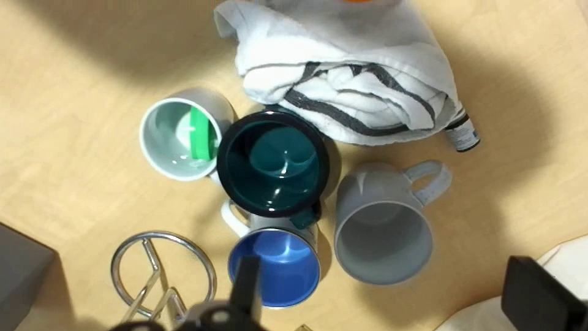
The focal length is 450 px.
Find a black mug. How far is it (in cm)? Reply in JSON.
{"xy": [272, 162], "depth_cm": 47.9}
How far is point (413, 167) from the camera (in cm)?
49.0
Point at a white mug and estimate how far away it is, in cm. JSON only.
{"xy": [168, 138], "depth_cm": 45.8}
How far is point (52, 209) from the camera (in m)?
0.545
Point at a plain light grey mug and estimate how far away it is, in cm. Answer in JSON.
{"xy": [383, 236], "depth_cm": 48.8}
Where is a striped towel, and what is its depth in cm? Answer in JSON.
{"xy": [342, 73], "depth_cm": 37.4}
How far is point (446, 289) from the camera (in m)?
0.572
